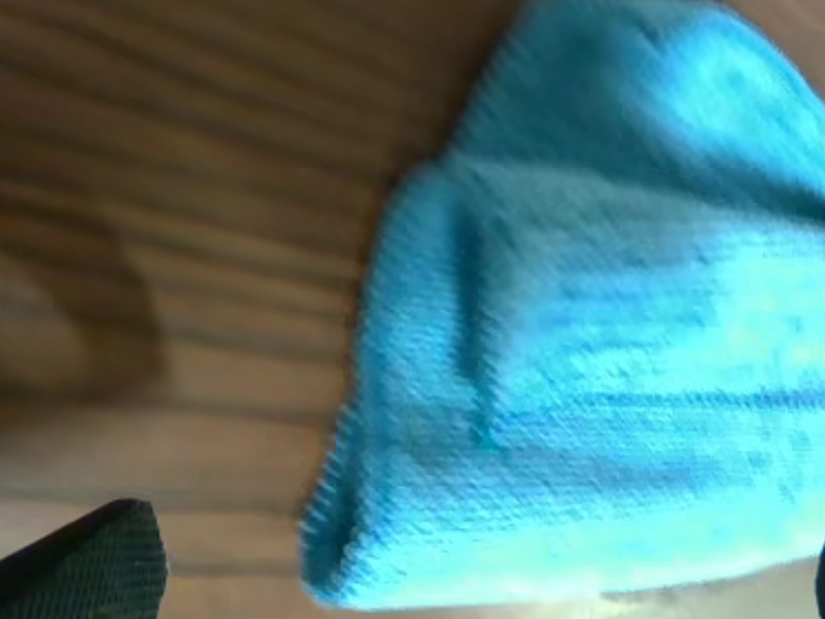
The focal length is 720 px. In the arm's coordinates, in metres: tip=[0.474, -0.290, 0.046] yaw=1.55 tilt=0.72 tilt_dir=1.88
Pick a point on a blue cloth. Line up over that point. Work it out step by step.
Blue cloth: at (686, 330)
Spot straight below the gripper: (303, 414)
Offset right in the image ≈ 0.075 m
Offset up in the image ≈ 0.010 m
Image right, in the arm's axes = (cos(yaw), sin(yaw)) = (cos(1.55), sin(1.55)) = (0.021, 1.000)
Image up, in the arm's axes = (-sin(yaw), cos(yaw)) = (-1.000, 0.021)
Move = offset right · image right + offset up · image up = 0.075 · (0.021, 1.000) + 0.010 · (-1.000, 0.021) = (-0.008, 0.075) m
New position = tip + move = (0.474, -0.290) + (-0.008, 0.075) = (0.466, -0.215) m
Distance to move = √((-0.008)² + 0.075²) = 0.075 m
Lined up to begin with (within 0.02 m)? 0.075 ≥ 0.02, so no
